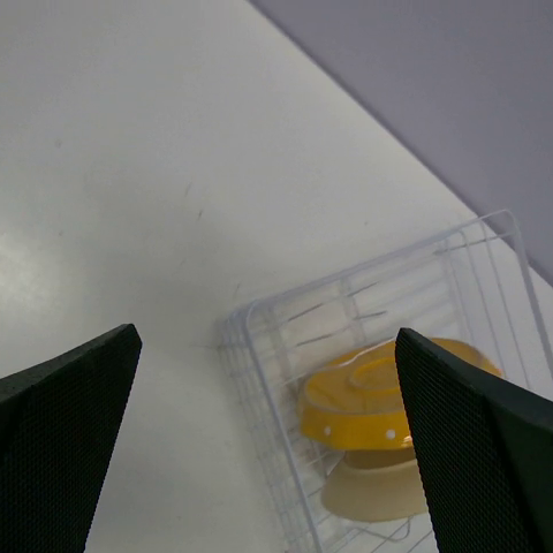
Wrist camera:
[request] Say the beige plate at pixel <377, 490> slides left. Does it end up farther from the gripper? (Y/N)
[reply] N
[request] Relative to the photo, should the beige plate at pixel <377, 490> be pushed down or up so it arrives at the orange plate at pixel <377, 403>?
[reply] Up
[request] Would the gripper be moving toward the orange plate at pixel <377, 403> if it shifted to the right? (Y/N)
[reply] Y
